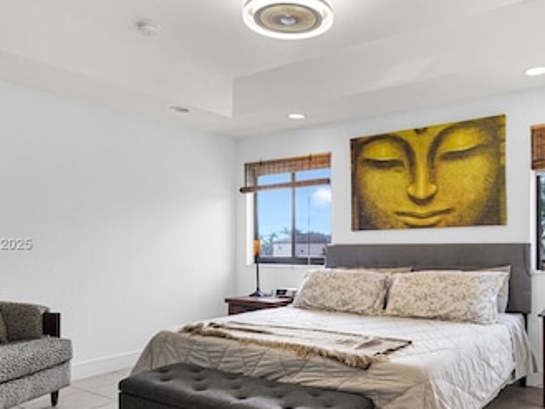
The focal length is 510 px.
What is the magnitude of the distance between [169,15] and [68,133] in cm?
167

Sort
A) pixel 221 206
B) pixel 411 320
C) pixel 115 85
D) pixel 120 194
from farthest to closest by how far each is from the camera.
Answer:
pixel 221 206, pixel 120 194, pixel 115 85, pixel 411 320

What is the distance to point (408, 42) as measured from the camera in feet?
11.8

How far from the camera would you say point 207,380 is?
264 centimetres

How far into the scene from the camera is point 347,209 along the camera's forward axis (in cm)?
496

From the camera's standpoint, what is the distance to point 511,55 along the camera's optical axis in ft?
10.5

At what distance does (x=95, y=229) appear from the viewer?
468 centimetres

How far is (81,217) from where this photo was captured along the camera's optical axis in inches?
181

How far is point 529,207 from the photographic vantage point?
3.78 meters

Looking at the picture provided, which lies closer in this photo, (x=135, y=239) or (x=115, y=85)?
(x=115, y=85)

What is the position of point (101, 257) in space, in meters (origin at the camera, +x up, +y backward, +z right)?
(-0.48, -4.71, -1.47)

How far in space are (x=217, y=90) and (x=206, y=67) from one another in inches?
12.7

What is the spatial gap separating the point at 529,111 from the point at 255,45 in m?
2.17

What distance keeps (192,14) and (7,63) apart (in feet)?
4.45

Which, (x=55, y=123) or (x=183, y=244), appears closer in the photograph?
(x=55, y=123)

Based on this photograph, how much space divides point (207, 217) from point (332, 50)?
251cm

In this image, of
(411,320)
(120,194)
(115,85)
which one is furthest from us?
(120,194)

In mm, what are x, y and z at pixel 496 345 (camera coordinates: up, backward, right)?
(-869, -2913, 1379)

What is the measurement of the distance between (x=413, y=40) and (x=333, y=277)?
193 centimetres

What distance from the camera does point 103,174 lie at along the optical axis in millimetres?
4767

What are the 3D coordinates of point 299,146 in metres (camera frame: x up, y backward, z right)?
(0.60, -5.40, 0.30)

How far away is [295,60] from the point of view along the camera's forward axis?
13.4 ft

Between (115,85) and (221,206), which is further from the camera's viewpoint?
(221,206)
